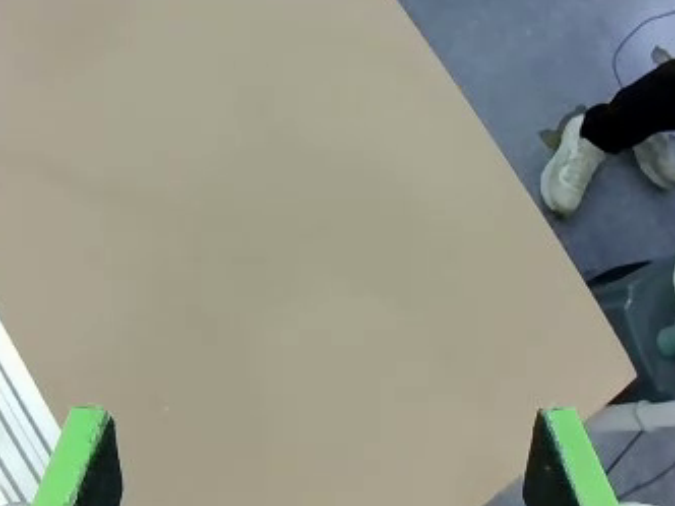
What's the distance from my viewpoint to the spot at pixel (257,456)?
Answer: From where the picture was taken, the spot at pixel (257,456) is about 0.74 meters away.
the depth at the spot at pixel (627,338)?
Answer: From where the picture was taken, the spot at pixel (627,338) is about 1.42 meters away.
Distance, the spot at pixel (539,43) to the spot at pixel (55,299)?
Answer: The spot at pixel (55,299) lies at a distance from the spot at pixel (539,43) of about 1.71 meters.
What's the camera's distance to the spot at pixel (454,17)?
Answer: The depth of the spot at pixel (454,17) is 1.99 meters.
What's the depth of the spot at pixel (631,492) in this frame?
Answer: In this image, the depth of the spot at pixel (631,492) is roughly 1.78 meters.
